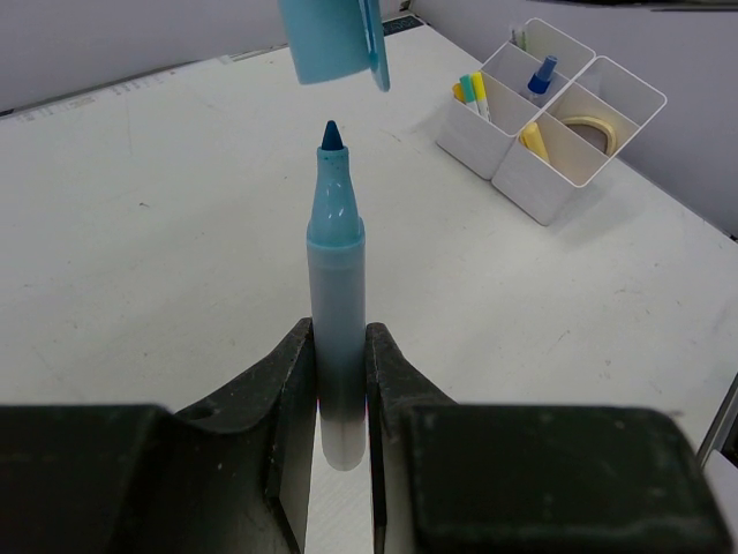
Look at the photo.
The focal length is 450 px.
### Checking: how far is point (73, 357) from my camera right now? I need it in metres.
0.356

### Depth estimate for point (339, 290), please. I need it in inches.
4.4

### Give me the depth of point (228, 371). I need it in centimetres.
37.6

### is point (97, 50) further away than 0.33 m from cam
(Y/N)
Y

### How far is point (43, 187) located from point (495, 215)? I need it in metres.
0.486

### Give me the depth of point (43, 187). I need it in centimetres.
44.0

